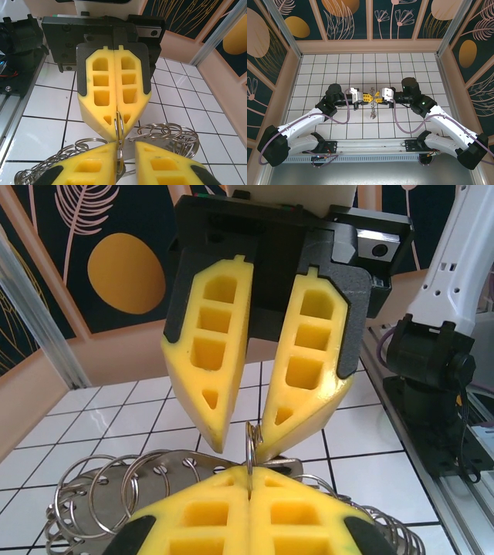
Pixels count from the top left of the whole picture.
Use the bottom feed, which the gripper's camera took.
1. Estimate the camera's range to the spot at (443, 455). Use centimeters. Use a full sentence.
In this image, the depth of the spot at (443, 455) is roughly 36.9cm.
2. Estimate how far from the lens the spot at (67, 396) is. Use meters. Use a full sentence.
Looking through the camera, the spot at (67, 396) is about 0.746m away.
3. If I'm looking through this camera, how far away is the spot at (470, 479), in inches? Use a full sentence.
Along the camera's viewing axis, the spot at (470, 479) is 13.4in out.
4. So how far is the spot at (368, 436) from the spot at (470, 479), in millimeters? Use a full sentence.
The real-world distance between the spot at (368, 436) and the spot at (470, 479) is approximately 125mm.
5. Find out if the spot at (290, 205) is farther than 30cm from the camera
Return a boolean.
False
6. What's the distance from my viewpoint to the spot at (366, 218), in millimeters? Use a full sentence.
In camera coordinates, the spot at (366, 218) has a depth of 123mm.
